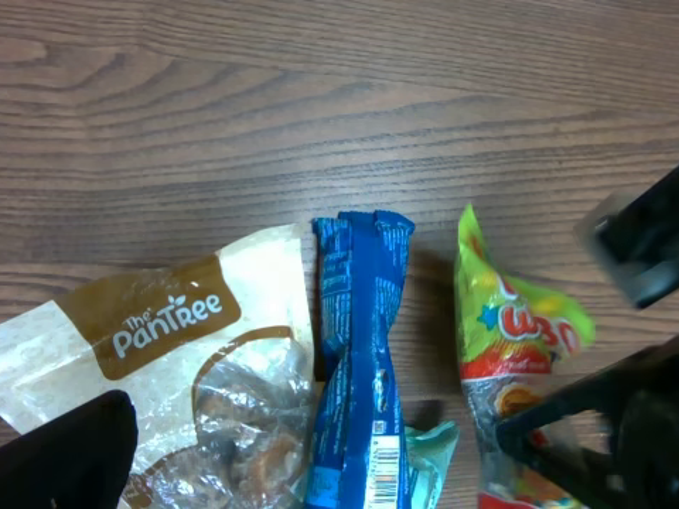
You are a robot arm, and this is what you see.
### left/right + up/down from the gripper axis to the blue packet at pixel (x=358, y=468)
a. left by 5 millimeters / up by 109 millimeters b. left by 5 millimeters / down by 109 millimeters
b

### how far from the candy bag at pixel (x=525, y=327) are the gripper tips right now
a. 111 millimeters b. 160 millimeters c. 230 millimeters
b

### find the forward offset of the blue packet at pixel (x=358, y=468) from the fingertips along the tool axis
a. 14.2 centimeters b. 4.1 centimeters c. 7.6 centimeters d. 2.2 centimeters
c

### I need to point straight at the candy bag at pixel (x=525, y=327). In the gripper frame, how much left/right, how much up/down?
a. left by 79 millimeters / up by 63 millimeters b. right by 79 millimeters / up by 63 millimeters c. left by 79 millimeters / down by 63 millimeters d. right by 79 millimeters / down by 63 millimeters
d

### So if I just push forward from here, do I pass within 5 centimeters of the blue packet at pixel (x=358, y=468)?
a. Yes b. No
b

